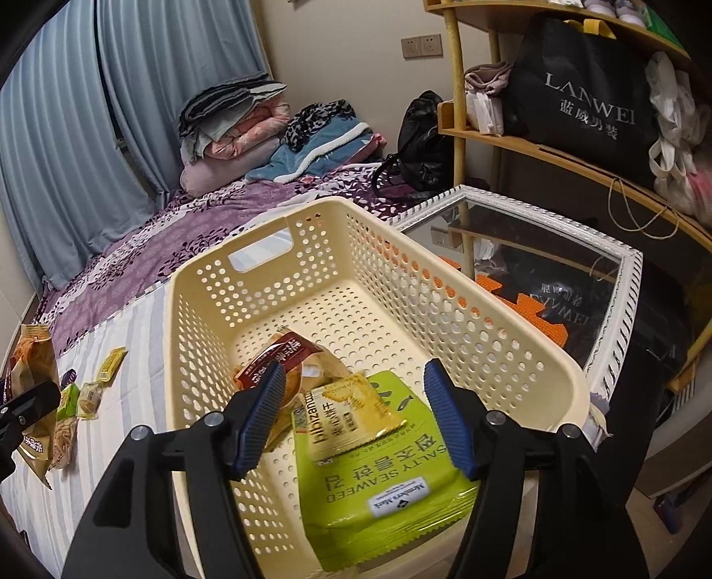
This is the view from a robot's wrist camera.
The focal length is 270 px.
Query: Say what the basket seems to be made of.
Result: It seems to be made of plastic.
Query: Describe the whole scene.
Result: A cream basket holding a few snack packets stands in the foreground of a bedroom, with dark gripper fingers reaching toward it. Behind it is a bed with patterned covers and a pile of folded bedding, next to blue curtains. On the right, wooden shelves hold bags and other belongings.
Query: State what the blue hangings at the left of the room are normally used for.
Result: Covering a window
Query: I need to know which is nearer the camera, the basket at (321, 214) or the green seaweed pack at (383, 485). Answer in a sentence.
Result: Weighing the basket at (321, 214) against the green seaweed pack at (383, 485) for camera distance, the nearer is the green seaweed pack.
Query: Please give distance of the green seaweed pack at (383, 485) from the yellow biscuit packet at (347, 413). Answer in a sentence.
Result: The yellow biscuit packet at (347, 413) lies at a distance from the green seaweed pack at (383, 485) of about 2.3 inches.
